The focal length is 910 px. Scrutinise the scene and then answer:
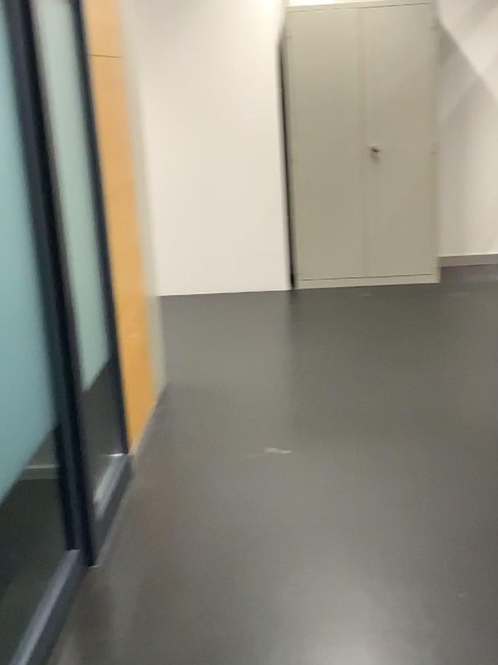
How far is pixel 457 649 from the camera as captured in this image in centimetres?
238

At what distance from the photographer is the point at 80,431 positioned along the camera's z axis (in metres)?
2.80

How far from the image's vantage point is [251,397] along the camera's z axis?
425cm

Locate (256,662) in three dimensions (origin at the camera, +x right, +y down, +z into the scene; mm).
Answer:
(20, 852, 2391)

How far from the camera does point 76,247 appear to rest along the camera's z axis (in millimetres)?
2842

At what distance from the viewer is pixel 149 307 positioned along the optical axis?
3.92 metres

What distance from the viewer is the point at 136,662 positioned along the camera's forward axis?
7.93 feet

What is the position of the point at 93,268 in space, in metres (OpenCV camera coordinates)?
(-0.50, -0.21, 2.93)

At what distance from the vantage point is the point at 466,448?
359 cm

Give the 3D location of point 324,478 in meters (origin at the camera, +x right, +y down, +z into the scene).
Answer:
(0.28, 0.54, 3.43)

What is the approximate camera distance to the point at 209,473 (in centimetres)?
352

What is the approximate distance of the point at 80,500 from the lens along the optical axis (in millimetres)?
2808
